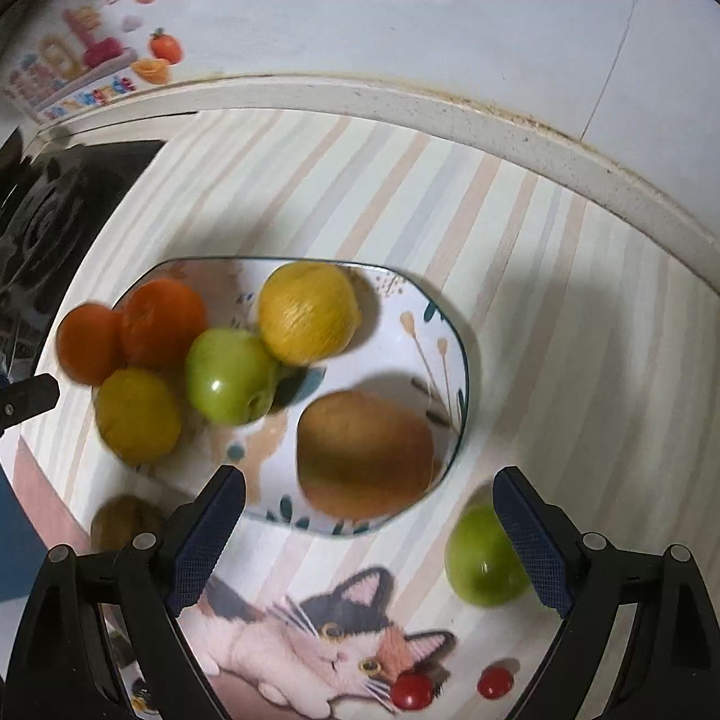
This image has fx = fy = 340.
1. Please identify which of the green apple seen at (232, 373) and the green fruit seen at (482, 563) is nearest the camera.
the green fruit
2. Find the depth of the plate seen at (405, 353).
20.6 centimeters
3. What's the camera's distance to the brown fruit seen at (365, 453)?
14.1 centimeters
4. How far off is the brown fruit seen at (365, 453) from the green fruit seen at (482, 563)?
8.3 centimeters
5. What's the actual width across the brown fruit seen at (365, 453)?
6.2 centimeters
